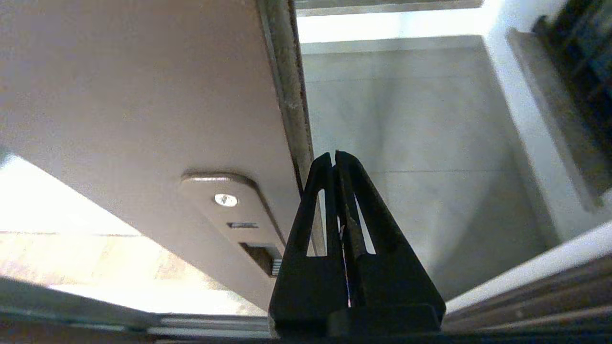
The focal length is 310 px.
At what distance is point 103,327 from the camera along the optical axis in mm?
822

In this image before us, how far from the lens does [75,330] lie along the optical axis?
0.74 metres

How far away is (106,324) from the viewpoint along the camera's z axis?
2.703 feet

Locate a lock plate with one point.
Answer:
(234, 215)

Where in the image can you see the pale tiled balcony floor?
[406,144]

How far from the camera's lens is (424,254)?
111.7cm

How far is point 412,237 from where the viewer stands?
1157 millimetres

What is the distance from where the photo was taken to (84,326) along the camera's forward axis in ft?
2.50
